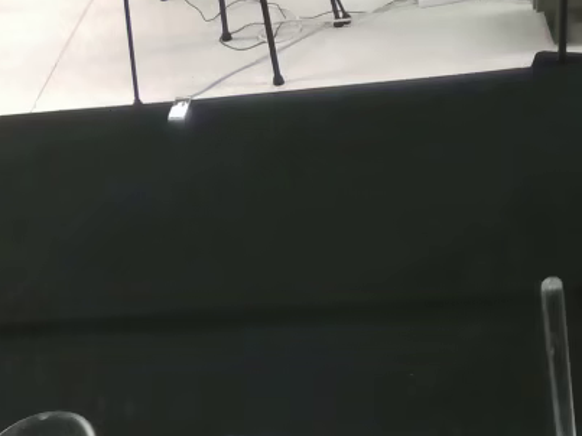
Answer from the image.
(1) If I'm looking through this camera, how far away is point 457,236?
1. 146.4 cm
2. 102.8 cm
3. 72.2 cm
Solution: 3
(2) Looking at this photo, what's the depth of point 376,104?
1. 46.1 cm
2. 343.2 cm
3. 90.0 cm
4. 175.8 cm
Solution: 3
(3) which is deeper point 59,106 or point 195,407
1. point 59,106
2. point 195,407
Solution: 1
(4) What's the z-distance of point 93,145 from the camera?
1. 45.8 cm
2. 186.4 cm
3. 92.3 cm
Solution: 3
